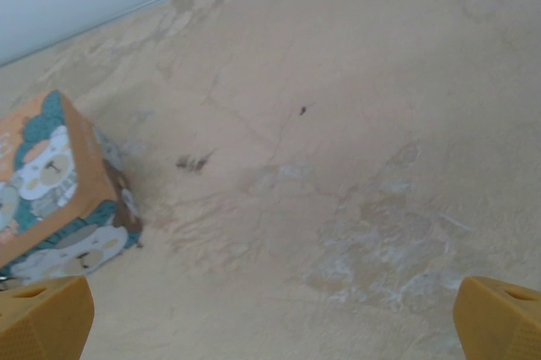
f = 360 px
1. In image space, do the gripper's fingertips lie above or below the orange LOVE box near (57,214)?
below
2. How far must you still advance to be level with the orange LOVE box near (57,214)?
0.109 meters
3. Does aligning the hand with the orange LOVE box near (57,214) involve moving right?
no
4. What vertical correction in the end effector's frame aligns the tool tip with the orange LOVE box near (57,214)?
down 0.047 meters
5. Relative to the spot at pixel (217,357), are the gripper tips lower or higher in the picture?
higher
